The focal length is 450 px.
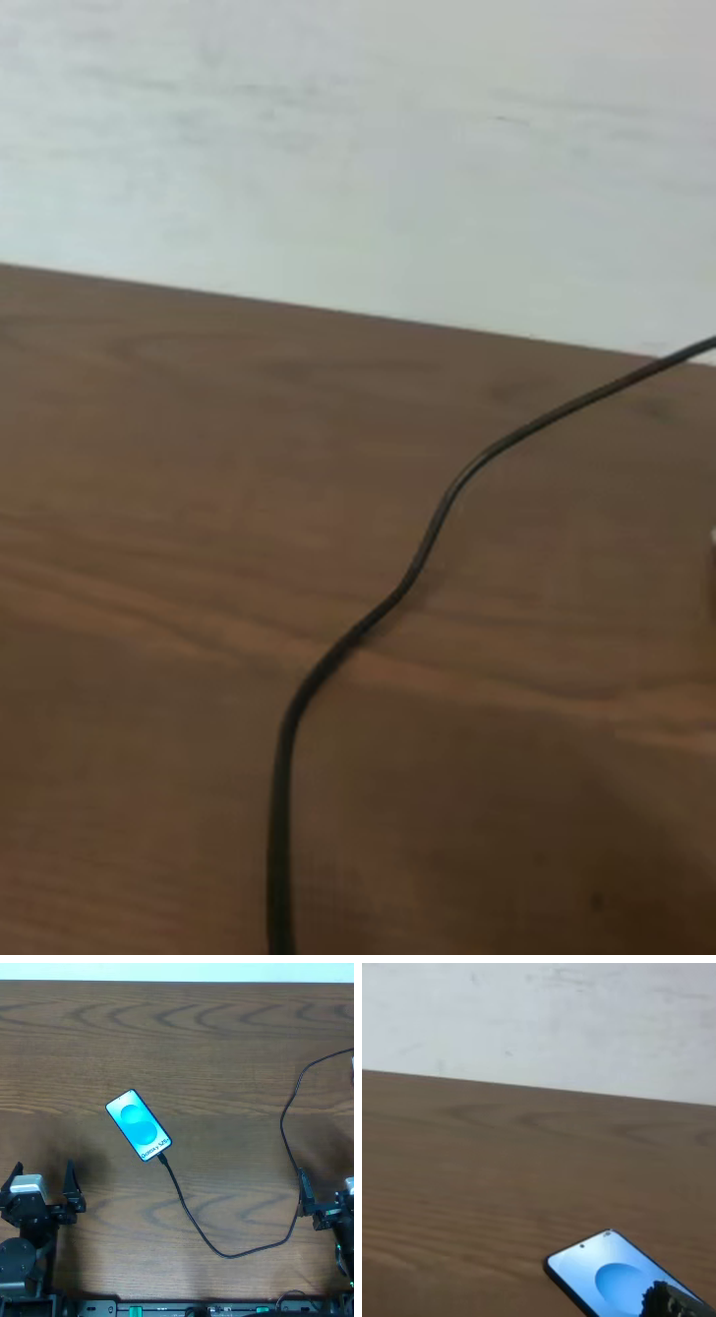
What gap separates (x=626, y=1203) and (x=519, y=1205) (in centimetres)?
9.9

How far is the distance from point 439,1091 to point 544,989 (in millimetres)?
180

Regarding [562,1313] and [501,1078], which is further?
[501,1078]

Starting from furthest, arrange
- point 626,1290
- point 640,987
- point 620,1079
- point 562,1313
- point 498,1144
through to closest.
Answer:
point 620,1079 → point 640,987 → point 498,1144 → point 626,1290 → point 562,1313

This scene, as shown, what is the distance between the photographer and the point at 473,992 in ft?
1.821

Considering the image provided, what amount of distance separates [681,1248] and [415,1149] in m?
0.255

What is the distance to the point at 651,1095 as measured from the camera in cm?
65.3

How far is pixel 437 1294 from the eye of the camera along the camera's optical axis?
291 mm

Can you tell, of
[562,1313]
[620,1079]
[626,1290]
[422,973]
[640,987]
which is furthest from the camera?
[620,1079]

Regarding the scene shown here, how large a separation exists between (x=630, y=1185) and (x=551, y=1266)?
155 mm

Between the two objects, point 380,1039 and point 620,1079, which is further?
point 620,1079

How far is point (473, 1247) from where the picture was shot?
0.336m

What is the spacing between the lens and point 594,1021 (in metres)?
0.591

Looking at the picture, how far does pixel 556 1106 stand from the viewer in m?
0.582

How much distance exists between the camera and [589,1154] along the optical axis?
490mm

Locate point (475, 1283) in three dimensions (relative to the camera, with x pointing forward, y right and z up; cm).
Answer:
(30.5, -4.4, -9.9)

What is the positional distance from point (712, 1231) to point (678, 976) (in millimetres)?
319

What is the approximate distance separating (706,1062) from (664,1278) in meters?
0.383

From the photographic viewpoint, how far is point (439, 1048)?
0.585 meters

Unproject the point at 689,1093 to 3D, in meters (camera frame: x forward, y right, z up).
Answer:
(0.657, 0.198, 0.063)

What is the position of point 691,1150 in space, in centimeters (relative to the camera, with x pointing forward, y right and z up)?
(53.7, 16.5, -1.3)

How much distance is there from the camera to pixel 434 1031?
1.880 ft

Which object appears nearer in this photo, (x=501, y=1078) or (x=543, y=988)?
(x=543, y=988)
